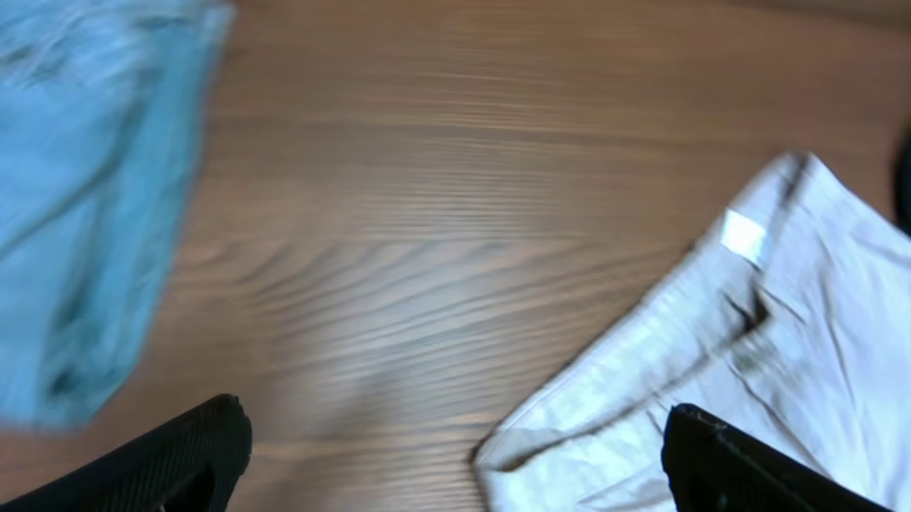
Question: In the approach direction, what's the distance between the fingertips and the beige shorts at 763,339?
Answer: Roughly 24.7 centimeters.

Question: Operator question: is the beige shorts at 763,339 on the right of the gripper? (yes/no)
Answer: Yes.

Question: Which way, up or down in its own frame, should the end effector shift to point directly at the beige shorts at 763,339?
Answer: Down.

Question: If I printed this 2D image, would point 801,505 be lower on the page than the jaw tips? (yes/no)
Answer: Yes.

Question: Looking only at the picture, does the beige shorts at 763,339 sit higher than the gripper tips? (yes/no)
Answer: Yes.

